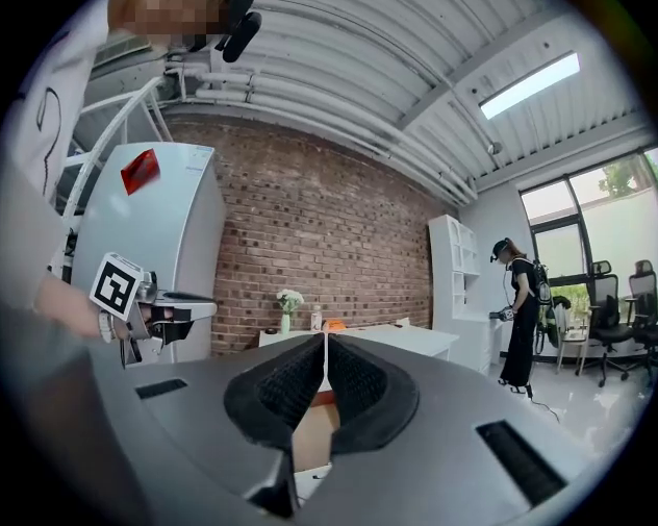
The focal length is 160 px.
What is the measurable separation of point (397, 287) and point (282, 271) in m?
1.092

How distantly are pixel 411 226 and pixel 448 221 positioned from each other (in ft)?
1.424

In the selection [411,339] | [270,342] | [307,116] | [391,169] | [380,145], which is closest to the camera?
[270,342]

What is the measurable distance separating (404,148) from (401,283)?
1524 mm

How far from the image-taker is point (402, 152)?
1440 mm

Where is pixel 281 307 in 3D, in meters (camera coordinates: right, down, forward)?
(-0.325, 0.309, 1.041)

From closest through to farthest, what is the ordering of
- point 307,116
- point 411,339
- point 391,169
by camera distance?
point 411,339 < point 307,116 < point 391,169

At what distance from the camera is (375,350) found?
0.086 meters

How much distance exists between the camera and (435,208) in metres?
2.015

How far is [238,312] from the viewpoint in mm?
926

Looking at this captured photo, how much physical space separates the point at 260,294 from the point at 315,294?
391mm

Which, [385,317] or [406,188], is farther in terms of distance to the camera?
[406,188]

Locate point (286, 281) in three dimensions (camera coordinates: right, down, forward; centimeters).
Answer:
(-29.4, 13.2, 107.9)

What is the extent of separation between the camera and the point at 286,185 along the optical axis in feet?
3.802

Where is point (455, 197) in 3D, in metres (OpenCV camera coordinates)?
(2.080, -1.066, 2.071)

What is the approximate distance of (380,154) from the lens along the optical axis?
1.589 meters

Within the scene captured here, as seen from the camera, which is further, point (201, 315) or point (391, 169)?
point (391, 169)

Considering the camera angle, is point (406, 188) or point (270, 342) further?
point (406, 188)

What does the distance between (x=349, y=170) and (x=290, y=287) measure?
1.250 metres

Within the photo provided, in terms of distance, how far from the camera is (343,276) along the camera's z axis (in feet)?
4.126

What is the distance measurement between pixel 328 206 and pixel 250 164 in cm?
73.3

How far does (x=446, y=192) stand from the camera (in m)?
1.967

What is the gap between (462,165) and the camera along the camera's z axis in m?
1.747
